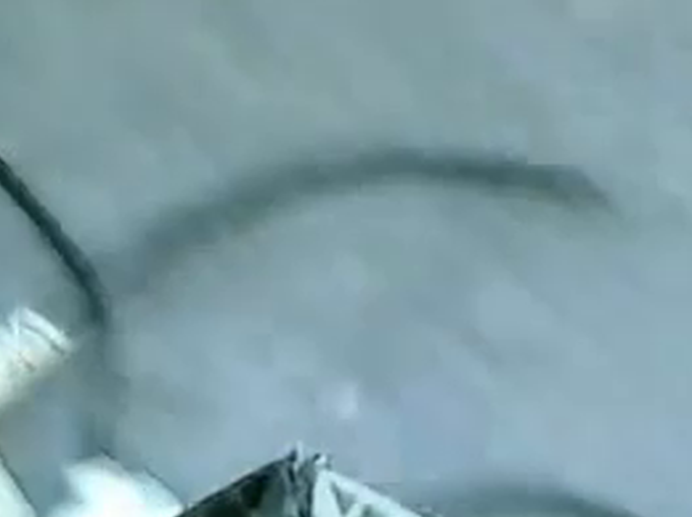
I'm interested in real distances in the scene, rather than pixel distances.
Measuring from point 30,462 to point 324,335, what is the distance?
77 mm

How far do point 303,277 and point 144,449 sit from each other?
0.06 metres

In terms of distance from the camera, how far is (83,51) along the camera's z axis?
266mm

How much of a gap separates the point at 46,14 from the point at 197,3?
3.4 cm

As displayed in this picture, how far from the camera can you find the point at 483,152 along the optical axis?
25.2 cm

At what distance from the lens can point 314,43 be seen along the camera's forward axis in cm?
25.6

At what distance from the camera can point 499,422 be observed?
0.26 meters

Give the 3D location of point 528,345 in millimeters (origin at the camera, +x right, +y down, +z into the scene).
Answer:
(39, 19, 254)

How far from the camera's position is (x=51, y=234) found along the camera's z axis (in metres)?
0.27

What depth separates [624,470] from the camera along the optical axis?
253 mm

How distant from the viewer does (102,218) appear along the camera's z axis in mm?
268

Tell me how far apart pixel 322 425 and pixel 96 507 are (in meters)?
0.06

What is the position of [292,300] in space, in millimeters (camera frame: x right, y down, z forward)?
(-12, 9, 262)

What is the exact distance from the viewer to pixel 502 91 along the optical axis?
0.821ft

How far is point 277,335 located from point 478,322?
1.75 inches

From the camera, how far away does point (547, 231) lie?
0.824 feet

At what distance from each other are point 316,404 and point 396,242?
0.132 feet

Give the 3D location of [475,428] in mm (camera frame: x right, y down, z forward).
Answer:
(28, 37, 258)
